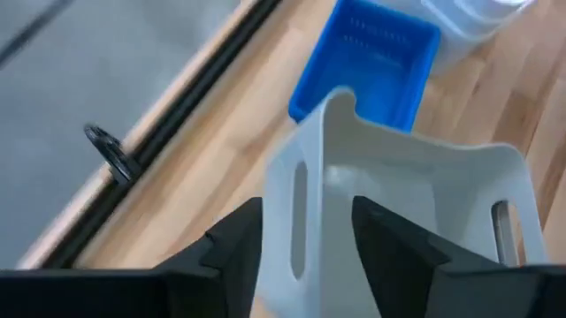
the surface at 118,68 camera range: 131.6cm
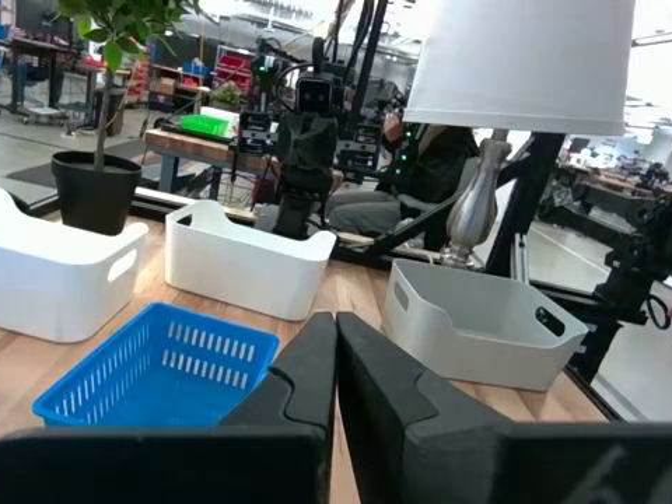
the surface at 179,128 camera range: 195.4cm
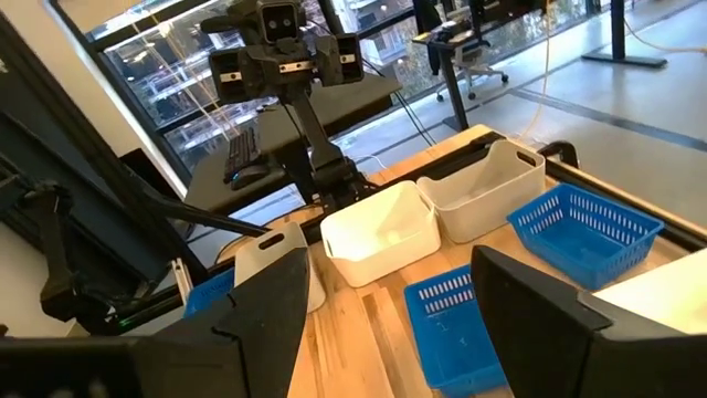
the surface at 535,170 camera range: 56.1cm
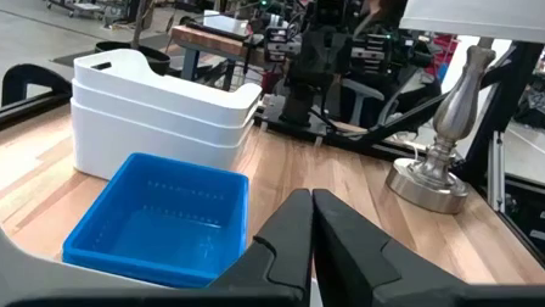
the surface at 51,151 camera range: 49.1cm
